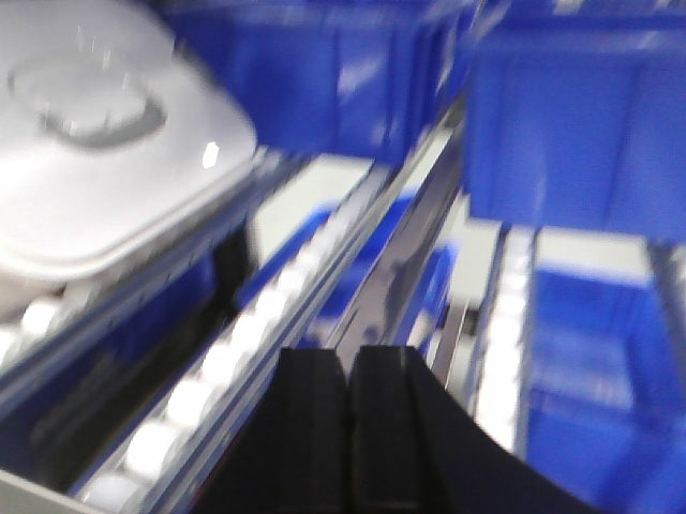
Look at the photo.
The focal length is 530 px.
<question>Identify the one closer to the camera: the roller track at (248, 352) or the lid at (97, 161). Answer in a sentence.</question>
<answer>Of the lid at (97, 161) and the roller track at (248, 352), the one nearer the lens is the roller track.</answer>
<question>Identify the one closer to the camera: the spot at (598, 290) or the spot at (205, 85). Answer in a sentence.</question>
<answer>Of the spot at (205, 85) and the spot at (598, 290), the one nearer the lens is the spot at (205, 85).</answer>
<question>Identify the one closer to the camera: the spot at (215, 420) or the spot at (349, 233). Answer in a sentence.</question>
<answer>Of the spot at (349, 233) and the spot at (215, 420), the one nearer the lens is the spot at (215, 420).</answer>
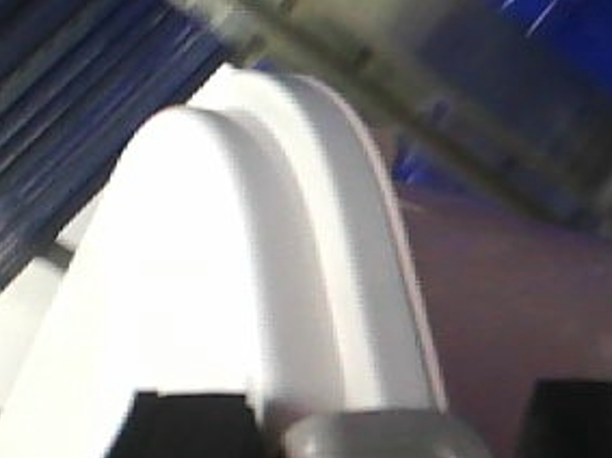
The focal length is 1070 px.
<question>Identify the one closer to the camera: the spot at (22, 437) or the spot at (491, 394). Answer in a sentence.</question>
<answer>Of the spot at (491, 394) and the spot at (22, 437), the one nearer the lens is the spot at (491, 394).</answer>
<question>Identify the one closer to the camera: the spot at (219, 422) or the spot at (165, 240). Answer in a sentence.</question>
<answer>Of the spot at (165, 240) and the spot at (219, 422), the one nearer the lens is the spot at (219, 422).</answer>
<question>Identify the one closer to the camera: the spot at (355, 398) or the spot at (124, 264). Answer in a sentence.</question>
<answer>Of the spot at (124, 264) and the spot at (355, 398), the one nearer the lens is the spot at (355, 398).</answer>
